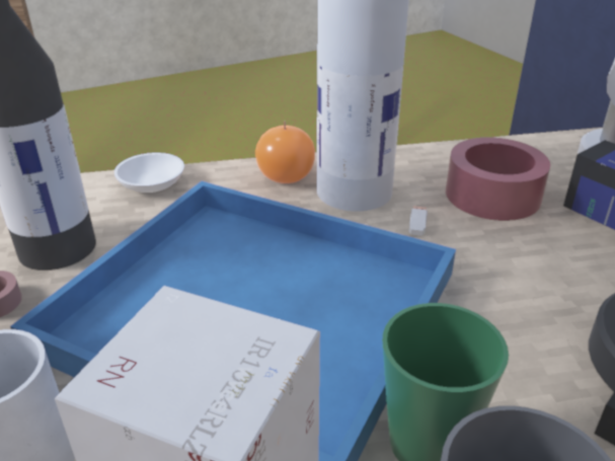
Compute the depth of the plug at [417, 221] in camera coordinates. Report lengths in inches.
Answer: 25.4
Compute the depth of the spot at [463, 166] in camera coordinates. Report lengths in inches.
Answer: 26.1
Compute the depth of the bowl at [149, 172] in camera coordinates. Report lengths in inches.
Answer: 29.3
Compute the depth of the cup at [442, 361] in camera coordinates. Report lengths in inches.
Answer: 16.6
Compute the depth of the spot at [339, 388] in camera coordinates. Report lengths in inches.
Answer: 18.3
Compute the depth of the spot at [23, 34] in camera coordinates. Report lengths in inches.
Answer: 19.6
Is the gap between the camera and the spot at [389, 97] smaller than 30 inches?
Answer: Yes
Tell me if the spot at [325, 402] is nearer to the camera than 10 inches.
Answer: No
